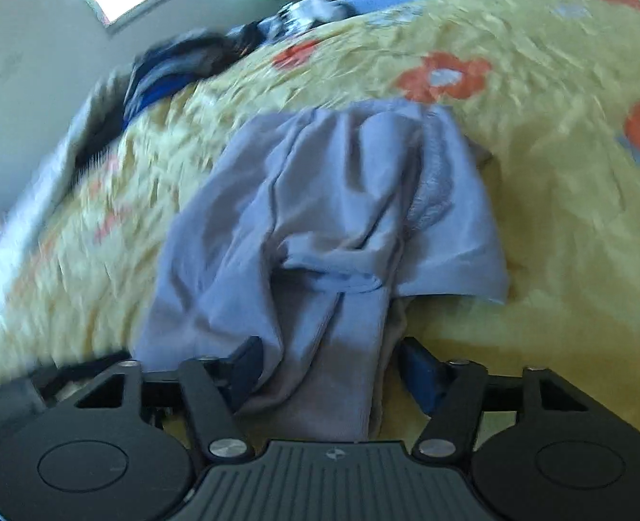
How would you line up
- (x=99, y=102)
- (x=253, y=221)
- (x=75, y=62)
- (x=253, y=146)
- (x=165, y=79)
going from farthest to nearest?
(x=75, y=62) → (x=99, y=102) → (x=165, y=79) → (x=253, y=146) → (x=253, y=221)

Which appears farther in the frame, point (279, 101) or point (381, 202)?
point (279, 101)

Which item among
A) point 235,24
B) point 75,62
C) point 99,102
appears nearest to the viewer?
point 99,102

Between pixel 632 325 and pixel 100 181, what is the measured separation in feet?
2.335

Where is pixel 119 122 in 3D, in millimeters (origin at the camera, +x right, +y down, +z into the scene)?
(-558, -380, 821)

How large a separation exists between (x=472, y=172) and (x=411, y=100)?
164 mm

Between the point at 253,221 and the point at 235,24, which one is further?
the point at 235,24

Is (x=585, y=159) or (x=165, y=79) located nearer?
(x=585, y=159)

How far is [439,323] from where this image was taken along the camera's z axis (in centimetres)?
15.6

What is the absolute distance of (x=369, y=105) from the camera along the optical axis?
0.948 feet

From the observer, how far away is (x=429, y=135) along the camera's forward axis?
0.189m

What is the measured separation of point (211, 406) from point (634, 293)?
0.175 meters

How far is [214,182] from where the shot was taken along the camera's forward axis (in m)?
0.258

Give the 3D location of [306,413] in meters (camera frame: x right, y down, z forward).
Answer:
(-0.006, 0.068, 0.148)

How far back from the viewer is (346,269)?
16.3 centimetres

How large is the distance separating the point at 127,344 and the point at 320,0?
2.676 feet

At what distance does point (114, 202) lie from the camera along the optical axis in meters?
0.452

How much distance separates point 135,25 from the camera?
1554 mm

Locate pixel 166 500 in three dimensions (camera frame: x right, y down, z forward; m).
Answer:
(-0.023, 0.036, 0.041)

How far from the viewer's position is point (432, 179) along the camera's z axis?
0.579ft

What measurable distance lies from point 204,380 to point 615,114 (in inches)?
11.65

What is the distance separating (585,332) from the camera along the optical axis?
120 mm

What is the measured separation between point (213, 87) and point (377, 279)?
0.595 m
